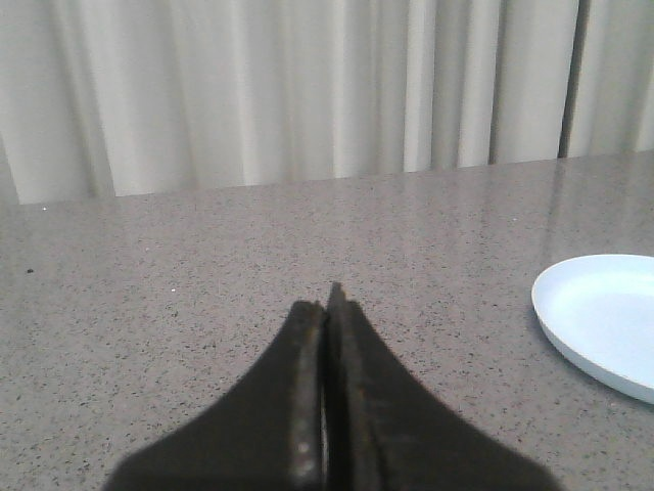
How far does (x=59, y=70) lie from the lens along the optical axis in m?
0.660

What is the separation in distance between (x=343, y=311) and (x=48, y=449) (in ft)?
0.932

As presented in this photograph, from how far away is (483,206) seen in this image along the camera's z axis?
0.624m

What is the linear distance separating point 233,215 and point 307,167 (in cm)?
16.5

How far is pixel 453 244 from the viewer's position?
528 millimetres

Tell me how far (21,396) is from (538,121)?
0.729 metres

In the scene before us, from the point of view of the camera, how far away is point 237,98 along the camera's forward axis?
26.78 inches

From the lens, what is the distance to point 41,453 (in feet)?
0.990

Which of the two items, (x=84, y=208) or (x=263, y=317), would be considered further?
(x=84, y=208)

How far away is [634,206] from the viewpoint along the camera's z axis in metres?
0.604

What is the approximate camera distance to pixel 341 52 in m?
0.677

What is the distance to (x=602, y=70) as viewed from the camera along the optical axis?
2.461 feet

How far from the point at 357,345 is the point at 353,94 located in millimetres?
643

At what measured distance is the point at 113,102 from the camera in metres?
0.663

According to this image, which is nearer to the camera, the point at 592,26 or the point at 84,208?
the point at 84,208

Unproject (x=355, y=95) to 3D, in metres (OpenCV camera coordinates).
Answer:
(0.038, -0.179, 0.707)

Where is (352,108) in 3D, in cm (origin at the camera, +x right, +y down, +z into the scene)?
(3.4, -16.1, 71.1)

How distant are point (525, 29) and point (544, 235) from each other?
0.342 m

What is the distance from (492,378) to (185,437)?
0.319 m

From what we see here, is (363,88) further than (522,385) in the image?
Yes

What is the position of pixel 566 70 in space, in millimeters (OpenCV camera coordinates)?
(350, -224, 742)

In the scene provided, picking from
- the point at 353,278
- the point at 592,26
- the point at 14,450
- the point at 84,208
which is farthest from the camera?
the point at 592,26

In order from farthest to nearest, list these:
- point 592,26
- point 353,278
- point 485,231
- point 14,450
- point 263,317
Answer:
point 592,26
point 485,231
point 353,278
point 263,317
point 14,450
